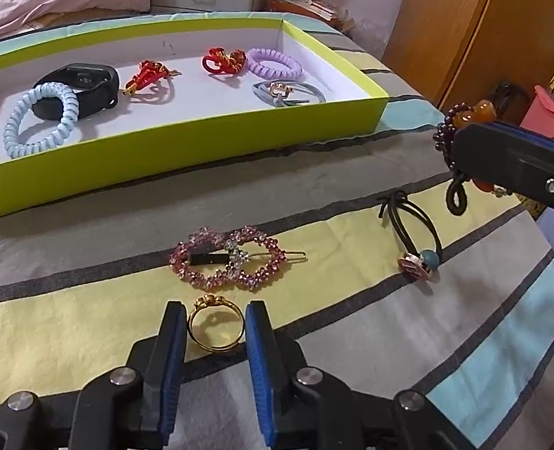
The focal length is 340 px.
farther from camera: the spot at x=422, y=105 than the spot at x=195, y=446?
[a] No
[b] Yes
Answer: b
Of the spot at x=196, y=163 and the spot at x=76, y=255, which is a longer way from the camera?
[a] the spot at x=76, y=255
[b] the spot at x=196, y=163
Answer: b
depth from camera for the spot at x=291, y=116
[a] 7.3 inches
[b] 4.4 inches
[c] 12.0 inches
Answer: a
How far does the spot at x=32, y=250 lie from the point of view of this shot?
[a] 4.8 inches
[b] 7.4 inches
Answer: a
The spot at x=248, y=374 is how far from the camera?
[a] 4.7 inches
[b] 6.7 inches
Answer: a
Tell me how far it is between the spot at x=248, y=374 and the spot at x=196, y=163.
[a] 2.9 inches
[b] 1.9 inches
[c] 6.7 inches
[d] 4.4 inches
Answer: d
